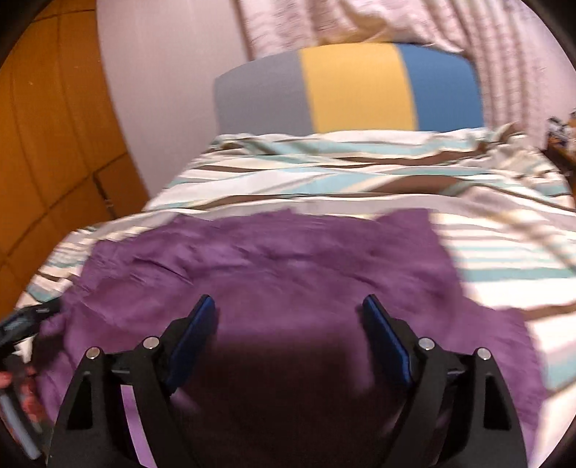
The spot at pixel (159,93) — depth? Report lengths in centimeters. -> 102.2 cm
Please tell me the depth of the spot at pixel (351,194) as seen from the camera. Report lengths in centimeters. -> 32.4 cm
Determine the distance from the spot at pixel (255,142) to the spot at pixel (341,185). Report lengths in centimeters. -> 49.3 cm
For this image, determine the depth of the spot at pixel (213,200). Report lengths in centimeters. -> 42.8 cm
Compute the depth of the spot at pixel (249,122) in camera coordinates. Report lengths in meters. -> 0.783 m
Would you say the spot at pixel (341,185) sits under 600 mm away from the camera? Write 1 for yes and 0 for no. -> 1
